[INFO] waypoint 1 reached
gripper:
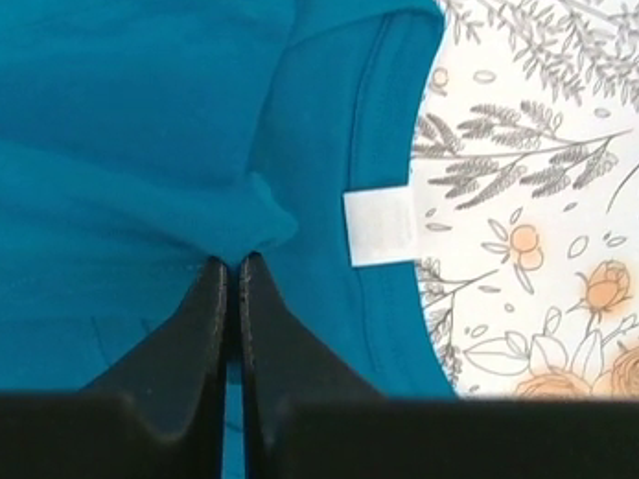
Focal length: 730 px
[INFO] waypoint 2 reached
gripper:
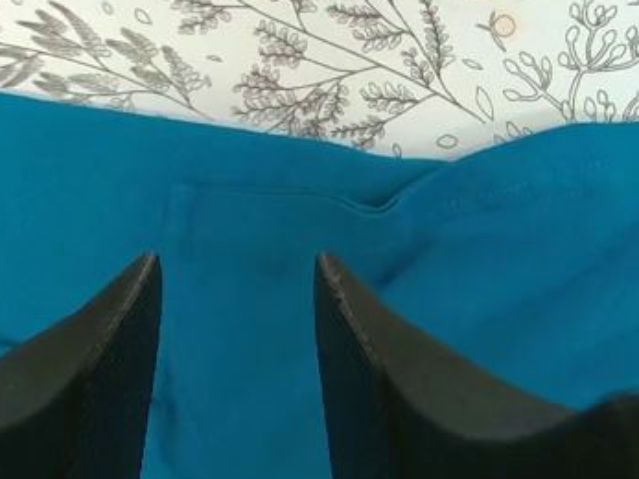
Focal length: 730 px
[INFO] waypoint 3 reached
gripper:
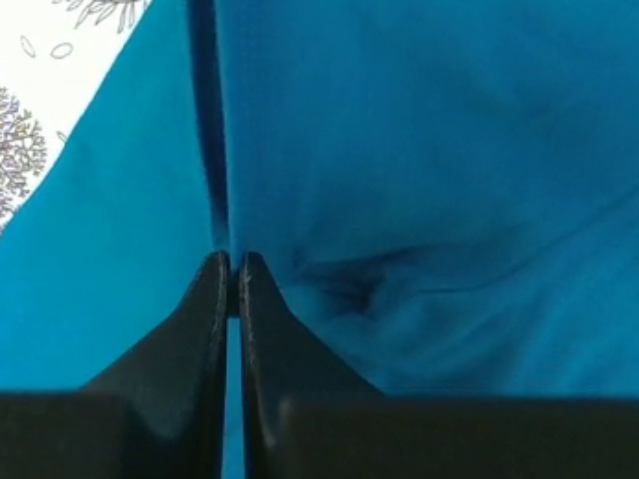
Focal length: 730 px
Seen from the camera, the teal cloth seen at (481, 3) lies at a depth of 15 centimetres.
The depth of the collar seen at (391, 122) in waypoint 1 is 25 centimetres.
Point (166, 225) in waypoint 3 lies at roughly 19 centimetres from the camera.
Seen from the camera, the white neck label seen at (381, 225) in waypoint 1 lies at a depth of 25 centimetres.
